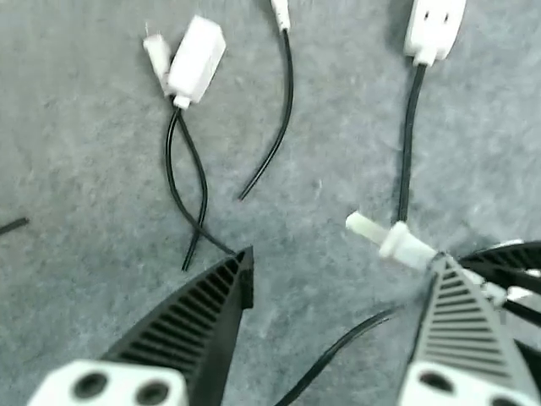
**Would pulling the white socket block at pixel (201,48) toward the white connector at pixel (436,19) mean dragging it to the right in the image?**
Yes

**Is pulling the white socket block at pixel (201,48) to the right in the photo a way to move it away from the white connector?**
No

